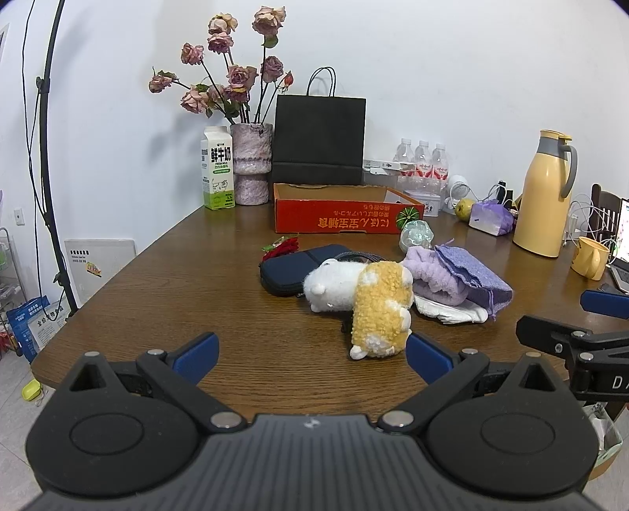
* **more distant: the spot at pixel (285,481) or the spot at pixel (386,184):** The spot at pixel (386,184)
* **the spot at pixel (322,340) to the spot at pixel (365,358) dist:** 0.05 meters
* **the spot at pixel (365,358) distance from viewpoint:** 0.27 meters
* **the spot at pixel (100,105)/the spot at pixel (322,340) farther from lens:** The spot at pixel (100,105)
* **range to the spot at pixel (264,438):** 0.05 meters
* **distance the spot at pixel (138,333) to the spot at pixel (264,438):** 0.30 meters
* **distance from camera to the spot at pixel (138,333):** 0.28 meters
